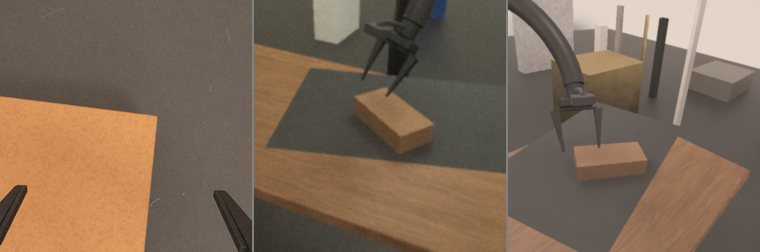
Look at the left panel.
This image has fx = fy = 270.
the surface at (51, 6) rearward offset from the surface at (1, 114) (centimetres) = 7.7
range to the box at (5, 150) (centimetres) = 16.3
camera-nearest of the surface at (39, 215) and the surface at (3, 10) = surface at (39, 215)
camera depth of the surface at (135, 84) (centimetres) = 23.2
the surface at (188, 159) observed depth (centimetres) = 22.0
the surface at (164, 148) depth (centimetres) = 22.1
